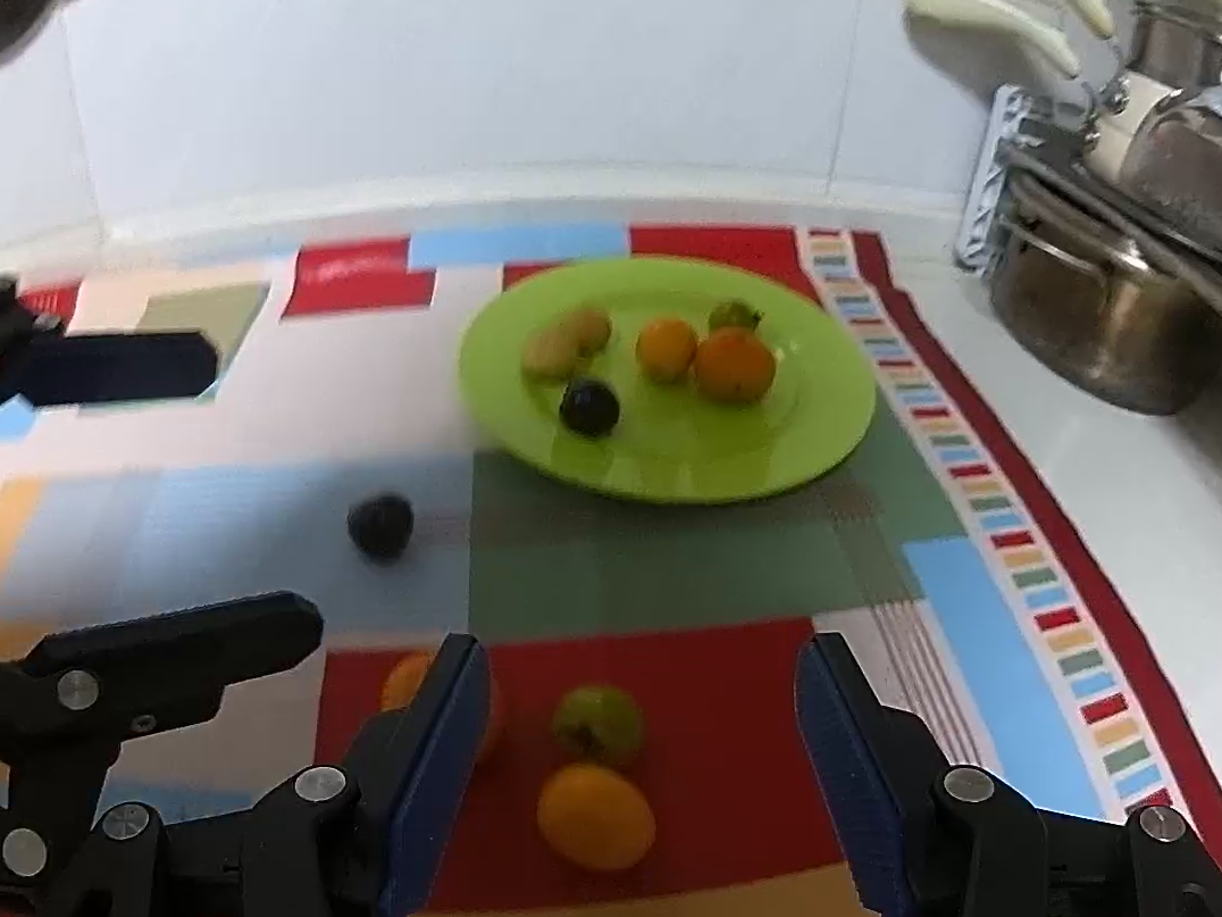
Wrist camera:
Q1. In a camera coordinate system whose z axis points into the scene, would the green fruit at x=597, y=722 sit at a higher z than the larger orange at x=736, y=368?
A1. no

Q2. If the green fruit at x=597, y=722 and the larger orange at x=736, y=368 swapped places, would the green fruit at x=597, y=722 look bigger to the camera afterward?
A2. no

